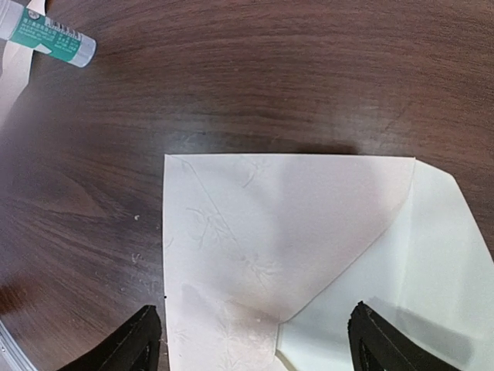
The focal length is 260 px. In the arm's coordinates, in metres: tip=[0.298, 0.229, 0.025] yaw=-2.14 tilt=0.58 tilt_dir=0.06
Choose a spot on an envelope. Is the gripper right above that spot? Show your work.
Envelope: at (279, 241)
Spot straight below the gripper: (266, 309)
Gap right in the image ≈ 0.006 m
Gap up in the image ≈ 0.031 m
Image right, in the arm's axes = (cos(yaw), sin(yaw)) = (cos(-2.14), sin(-2.14)) = (-0.539, -0.842)
Image up, in the arm's axes = (-sin(yaw), cos(yaw)) = (0.842, -0.539)
Move = gap right × image right + gap up × image up = 0.006 × (-0.539, -0.842) + 0.031 × (0.842, -0.539) = (0.023, -0.022) m
Goal = tip + move = (0.298, 0.229) + (0.023, -0.022) = (0.321, 0.207) m
Distance to move = √(0.023² + (-0.022)²) = 0.032 m
Lined up (within 0.02 m)? 0.032 ≥ 0.02, so no
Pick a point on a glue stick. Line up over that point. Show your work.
Glue stick: at (67, 40)
Spot straight below the gripper: (266, 309)
Gap right in the image ≈ -0.124 m
Gap up in the image ≈ 0.155 m
Image right, in the arm's axes = (cos(yaw), sin(yaw)) = (cos(-2.14), sin(-2.14)) = (-0.539, -0.842)
Image up, in the arm's axes = (-sin(yaw), cos(yaw)) = (0.842, -0.539)
Move = gap right × image right + gap up × image up = -0.124 × (-0.539, -0.842) + 0.155 × (0.842, -0.539) = (0.197, 0.021) m
Goal = tip + move = (0.298, 0.229) + (0.197, 0.021) = (0.495, 0.250) m
Distance to move = √(0.197² + 0.021²) = 0.198 m
Lined up before the move (within 0.02 m)? 0.198 ≥ 0.02, so no
